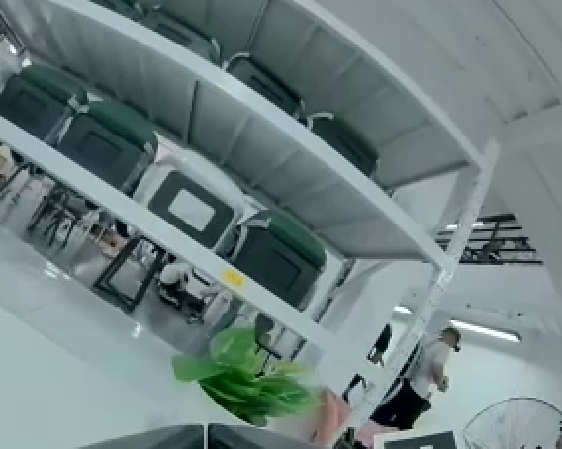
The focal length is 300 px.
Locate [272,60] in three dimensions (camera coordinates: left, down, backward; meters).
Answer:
(0.015, -0.711, -1.269)

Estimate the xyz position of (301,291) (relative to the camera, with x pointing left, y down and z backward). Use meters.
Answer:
(-0.071, 0.213, -0.957)

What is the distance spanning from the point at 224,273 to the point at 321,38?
907mm

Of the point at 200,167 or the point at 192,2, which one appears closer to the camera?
the point at 200,167

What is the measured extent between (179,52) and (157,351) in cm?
103.9

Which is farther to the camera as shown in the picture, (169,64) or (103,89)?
(103,89)

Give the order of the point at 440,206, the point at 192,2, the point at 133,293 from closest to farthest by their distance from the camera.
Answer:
the point at 192,2
the point at 440,206
the point at 133,293

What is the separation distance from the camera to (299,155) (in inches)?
38.18

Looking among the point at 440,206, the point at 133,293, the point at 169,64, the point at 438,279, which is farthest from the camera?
the point at 133,293

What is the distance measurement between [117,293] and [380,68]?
289.6cm

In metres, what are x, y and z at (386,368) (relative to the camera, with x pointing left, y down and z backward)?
(-0.350, 0.436, -0.880)

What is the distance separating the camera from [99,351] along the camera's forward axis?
2.302 feet

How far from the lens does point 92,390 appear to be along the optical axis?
0.31 m

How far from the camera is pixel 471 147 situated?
43.88 inches

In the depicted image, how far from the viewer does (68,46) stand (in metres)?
0.97

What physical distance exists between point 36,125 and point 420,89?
1.30 meters

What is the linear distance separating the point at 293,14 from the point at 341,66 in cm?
25.3

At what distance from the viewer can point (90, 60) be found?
3.337 feet

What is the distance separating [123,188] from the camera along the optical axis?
0.83m

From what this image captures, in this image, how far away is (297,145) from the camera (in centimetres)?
86.4

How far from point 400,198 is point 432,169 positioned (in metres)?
0.31

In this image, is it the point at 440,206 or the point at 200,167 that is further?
the point at 440,206

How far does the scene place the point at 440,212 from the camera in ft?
5.01
